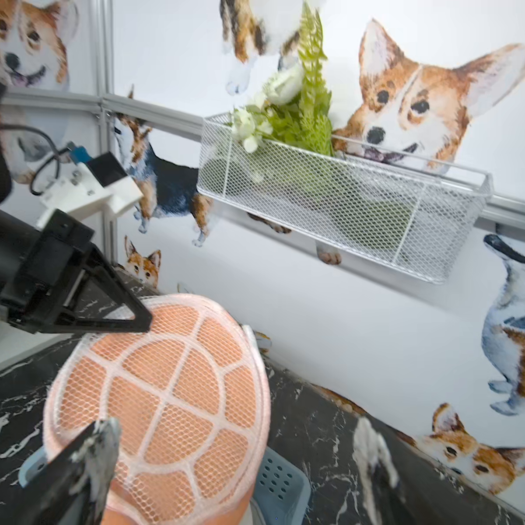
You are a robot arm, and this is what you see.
Question: From the wrist cam's point of view, where is the blue basket at (282, 485) relative to the gripper's aim, horizontally and vertically?
Answer: 6.2 cm right and 35.1 cm down, roughly.

